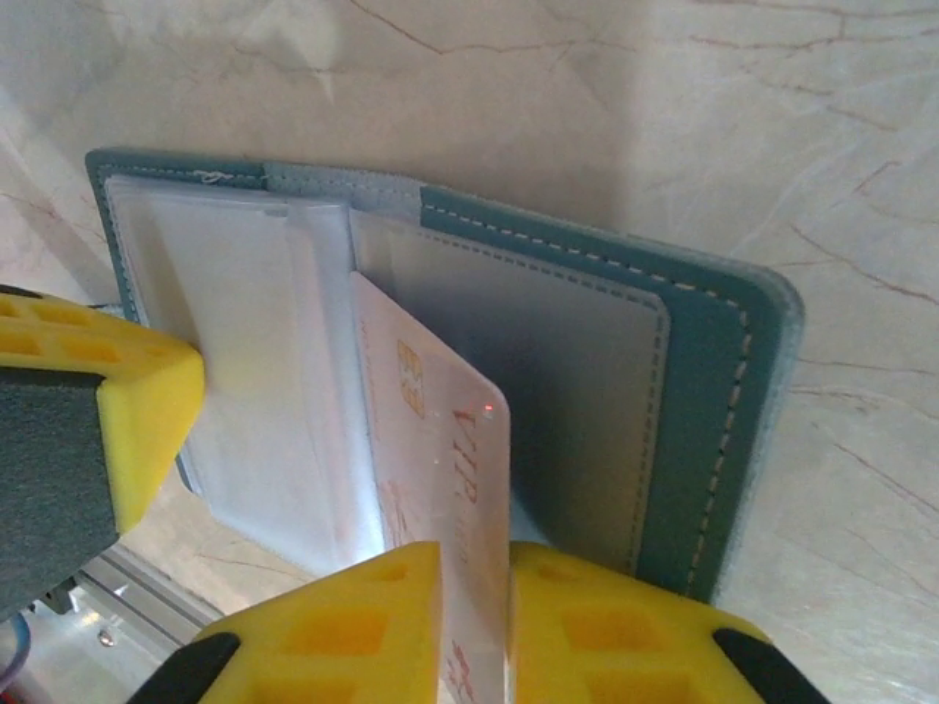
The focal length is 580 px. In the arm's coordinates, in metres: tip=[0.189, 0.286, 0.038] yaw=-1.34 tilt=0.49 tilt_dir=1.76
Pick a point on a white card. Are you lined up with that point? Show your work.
White card: pixel (437, 417)
Spot straight below the gripper: (471, 571)
Gap right in the image: about -0.009 m
Gap up in the image: about 0.025 m
Image right, in the arm's axes = (cos(yaw), sin(yaw)) = (cos(-1.34), sin(-1.34)) = (0.229, -0.973)
Image up, in the arm's axes = (-sin(yaw), cos(yaw)) = (0.973, 0.229)
Move = gap right * image right + gap up * image up = -0.009 * (0.229, -0.973) + 0.025 * (0.973, 0.229) = (0.022, 0.014) m
Target = tip + move = (0.189, 0.286) + (0.022, 0.014) = (0.211, 0.300) m
Length of the move = sqrt(0.022^2 + 0.014^2) = 0.026 m
Lined up (within 0.02 m)? 0.026 >= 0.02, so no
